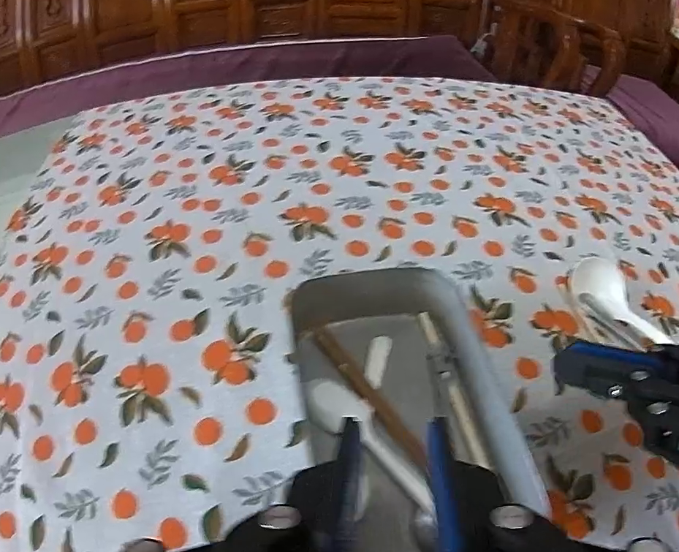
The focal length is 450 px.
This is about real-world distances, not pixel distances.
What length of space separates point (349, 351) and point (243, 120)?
40.6cm

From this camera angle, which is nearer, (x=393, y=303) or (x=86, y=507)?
(x=86, y=507)

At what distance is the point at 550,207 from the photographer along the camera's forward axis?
1.577 feet

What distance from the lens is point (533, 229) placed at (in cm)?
45.1

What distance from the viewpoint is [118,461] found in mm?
274

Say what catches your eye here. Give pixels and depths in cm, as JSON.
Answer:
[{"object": "tablecloth", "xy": [251, 202], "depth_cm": 46.7}, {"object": "grey metal tray", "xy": [473, 346], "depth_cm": 30.9}]

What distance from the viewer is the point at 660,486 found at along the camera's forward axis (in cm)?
25.3

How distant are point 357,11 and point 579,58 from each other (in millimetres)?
688

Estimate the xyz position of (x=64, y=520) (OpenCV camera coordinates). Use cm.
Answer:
(-20.1, 16.2, 23.9)

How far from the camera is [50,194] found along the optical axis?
1.610ft

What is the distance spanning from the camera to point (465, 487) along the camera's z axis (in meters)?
0.092

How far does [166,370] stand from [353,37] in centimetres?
120.2

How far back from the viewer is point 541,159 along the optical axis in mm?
555

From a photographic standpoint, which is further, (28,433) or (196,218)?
(196,218)

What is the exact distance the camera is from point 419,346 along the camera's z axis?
0.342 meters

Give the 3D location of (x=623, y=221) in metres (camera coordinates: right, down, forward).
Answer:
(0.348, -0.075, 0.475)

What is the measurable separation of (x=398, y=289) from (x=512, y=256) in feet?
0.495

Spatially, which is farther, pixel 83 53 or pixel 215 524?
pixel 83 53
